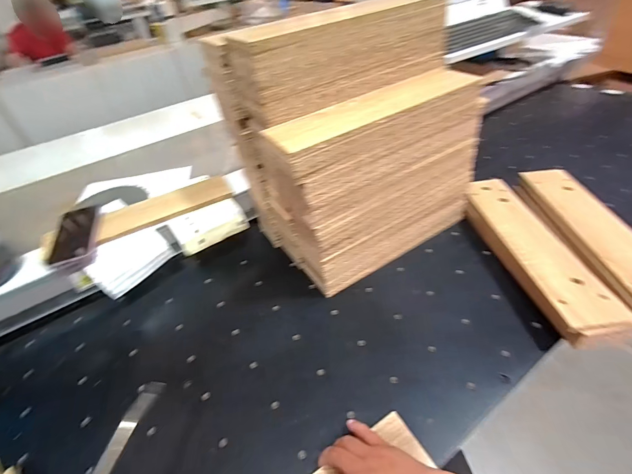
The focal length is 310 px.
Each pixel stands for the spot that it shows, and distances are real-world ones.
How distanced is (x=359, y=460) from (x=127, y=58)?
2337 mm

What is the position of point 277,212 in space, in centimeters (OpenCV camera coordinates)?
(-7.6, -4.8, 61.2)

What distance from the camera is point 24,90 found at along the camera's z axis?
5.245 feet

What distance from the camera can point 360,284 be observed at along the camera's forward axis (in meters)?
0.612

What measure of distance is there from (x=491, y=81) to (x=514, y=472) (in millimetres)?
1312

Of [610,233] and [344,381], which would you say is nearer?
[344,381]

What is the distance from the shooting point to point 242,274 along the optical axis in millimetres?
658

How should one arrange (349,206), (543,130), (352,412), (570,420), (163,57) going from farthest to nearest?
(163,57) → (570,420) → (543,130) → (349,206) → (352,412)

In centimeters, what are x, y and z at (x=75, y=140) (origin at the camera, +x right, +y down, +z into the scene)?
(-79.7, -31.9, 103.0)

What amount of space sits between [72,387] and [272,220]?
1.434 feet

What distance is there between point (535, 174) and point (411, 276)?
378 millimetres

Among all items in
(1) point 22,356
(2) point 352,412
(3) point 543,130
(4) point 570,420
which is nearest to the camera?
(2) point 352,412

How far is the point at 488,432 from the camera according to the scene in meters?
1.121

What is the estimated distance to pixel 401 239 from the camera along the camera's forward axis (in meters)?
0.631

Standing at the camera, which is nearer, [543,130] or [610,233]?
[610,233]

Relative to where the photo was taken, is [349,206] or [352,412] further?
[349,206]

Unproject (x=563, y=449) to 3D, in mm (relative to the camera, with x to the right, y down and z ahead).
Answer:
(852, 732, 1072)

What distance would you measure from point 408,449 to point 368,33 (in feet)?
1.873

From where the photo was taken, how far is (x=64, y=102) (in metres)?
1.741

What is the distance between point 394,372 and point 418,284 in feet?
0.603

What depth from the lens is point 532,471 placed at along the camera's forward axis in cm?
104.9

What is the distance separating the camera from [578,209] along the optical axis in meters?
0.604

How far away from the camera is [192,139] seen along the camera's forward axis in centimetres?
91.7
